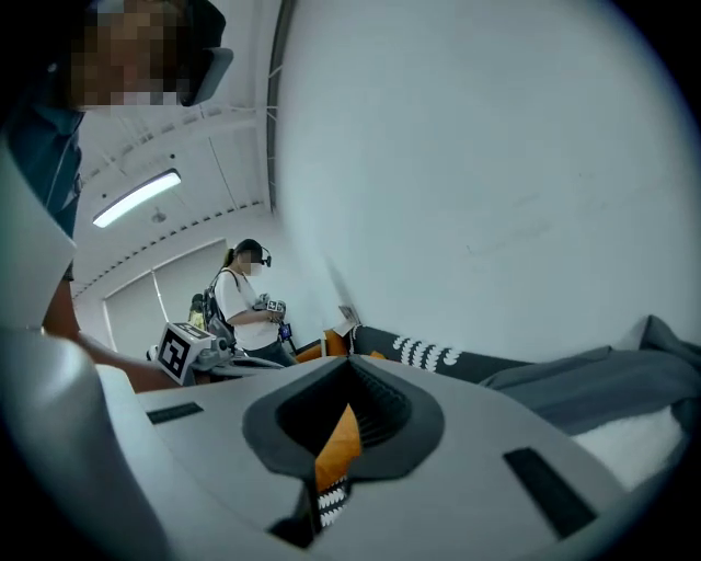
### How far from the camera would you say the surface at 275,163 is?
177.8 centimeters

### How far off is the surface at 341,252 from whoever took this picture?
98.6 centimeters

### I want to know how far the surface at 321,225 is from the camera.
111.3 centimeters

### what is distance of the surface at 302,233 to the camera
166.0 centimeters

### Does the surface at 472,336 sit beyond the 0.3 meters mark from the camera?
Yes

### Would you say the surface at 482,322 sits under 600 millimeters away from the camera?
Yes

